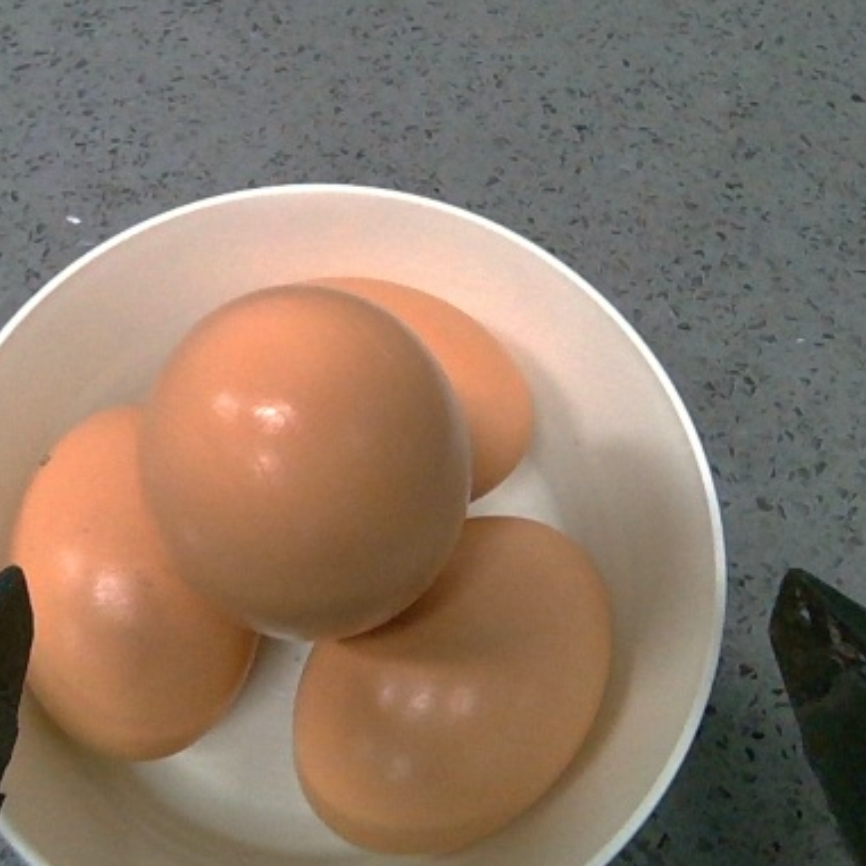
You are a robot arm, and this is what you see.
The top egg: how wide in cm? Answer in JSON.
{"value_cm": 3.9}
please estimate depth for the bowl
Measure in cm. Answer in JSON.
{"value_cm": 14.0}
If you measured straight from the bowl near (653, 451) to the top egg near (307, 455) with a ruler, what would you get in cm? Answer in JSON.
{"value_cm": 6.7}
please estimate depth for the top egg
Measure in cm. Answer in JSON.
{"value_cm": 10.0}
